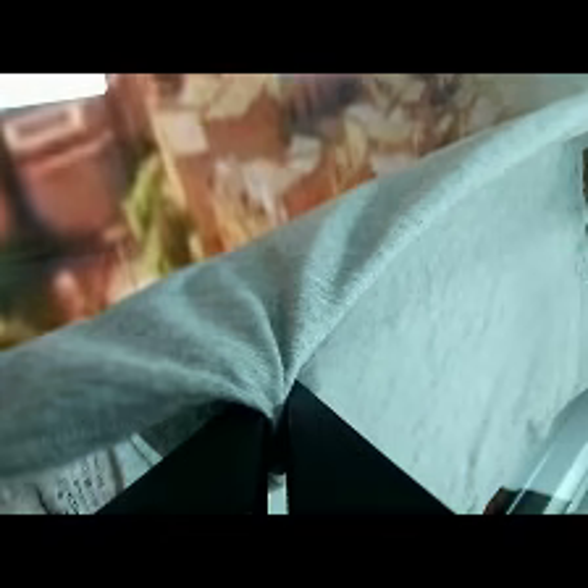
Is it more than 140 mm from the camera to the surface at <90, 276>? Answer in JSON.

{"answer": true}

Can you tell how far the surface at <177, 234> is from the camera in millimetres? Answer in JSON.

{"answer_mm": 266}

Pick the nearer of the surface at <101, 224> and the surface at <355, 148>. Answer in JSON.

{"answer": "surface at <101, 224>"}

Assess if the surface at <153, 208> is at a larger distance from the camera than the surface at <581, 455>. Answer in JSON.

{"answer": false}

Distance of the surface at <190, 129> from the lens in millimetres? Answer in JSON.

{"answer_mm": 264}

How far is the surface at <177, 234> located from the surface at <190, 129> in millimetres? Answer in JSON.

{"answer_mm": 44}

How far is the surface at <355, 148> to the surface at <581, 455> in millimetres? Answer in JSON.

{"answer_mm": 550}

